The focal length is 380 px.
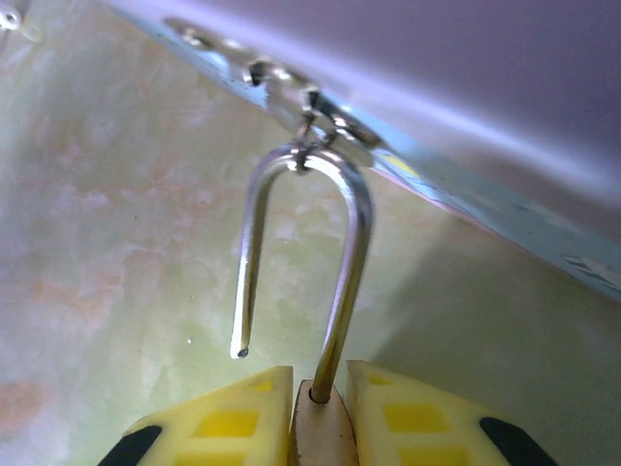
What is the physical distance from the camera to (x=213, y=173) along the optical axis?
0.426 feet

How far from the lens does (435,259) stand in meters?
0.092

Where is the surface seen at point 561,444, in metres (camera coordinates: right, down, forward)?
(0.050, 0.043, 0.076)

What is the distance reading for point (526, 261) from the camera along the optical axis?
83 mm

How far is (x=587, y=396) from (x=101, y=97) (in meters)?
0.200

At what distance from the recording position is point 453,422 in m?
0.063

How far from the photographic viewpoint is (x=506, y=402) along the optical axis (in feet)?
0.266

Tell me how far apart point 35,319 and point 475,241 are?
18.5 centimetres

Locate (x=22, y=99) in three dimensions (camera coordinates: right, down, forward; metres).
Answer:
(-0.157, -0.072, 0.202)

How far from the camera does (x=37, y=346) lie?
6.48 inches

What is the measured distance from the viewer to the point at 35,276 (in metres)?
0.173

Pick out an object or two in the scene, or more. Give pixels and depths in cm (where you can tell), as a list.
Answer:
- thin shackle [354,243]
- padlock [318,427]: 7.6 cm

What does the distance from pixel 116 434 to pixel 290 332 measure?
82mm

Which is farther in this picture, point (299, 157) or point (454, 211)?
point (454, 211)

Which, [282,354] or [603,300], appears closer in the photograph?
[603,300]

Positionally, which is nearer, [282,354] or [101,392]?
[282,354]

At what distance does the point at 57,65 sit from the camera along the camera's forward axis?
0.190 metres

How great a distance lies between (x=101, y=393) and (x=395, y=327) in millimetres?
117
